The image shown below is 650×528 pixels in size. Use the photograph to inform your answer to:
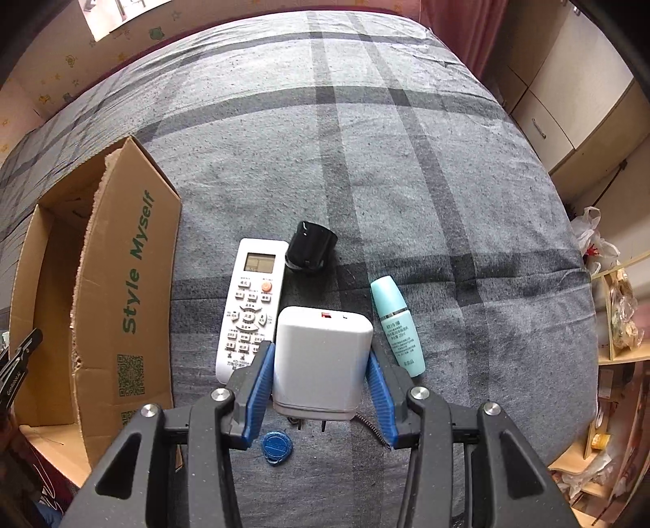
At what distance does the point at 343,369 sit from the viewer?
3.82 inches

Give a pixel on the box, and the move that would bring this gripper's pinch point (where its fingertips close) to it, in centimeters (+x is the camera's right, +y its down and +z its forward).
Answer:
(122, 291), offset (-15.0, -2.9, 1.6)

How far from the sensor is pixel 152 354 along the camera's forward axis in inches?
6.75

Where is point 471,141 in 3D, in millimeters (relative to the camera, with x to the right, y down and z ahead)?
(217, -201, 270)

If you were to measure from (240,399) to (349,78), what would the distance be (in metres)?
0.45

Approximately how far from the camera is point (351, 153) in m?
0.26

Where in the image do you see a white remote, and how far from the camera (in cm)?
(249, 307), 20.3 cm

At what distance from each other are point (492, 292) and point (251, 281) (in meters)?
0.23

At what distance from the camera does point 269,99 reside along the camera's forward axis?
0.969ft

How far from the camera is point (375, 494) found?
164mm

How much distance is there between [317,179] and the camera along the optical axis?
0.25 meters

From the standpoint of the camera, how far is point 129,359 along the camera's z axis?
0.14 meters

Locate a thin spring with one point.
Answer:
(372,429)

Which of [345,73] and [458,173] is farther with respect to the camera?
[345,73]

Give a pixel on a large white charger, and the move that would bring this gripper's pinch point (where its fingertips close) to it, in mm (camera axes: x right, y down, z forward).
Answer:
[321,361], offset (-1, -4, -31)

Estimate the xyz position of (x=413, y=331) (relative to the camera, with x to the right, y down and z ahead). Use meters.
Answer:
(0.075, 0.040, 0.190)

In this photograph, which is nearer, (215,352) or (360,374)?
(360,374)

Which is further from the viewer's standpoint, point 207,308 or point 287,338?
point 207,308

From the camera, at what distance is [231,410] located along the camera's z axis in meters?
0.07

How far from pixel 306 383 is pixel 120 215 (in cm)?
18.3

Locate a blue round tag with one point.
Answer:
(276, 446)

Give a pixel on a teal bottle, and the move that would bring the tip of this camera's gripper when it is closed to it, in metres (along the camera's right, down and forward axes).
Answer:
[398, 324], offset (0.061, -0.002, 0.062)

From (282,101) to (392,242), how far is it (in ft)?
0.87
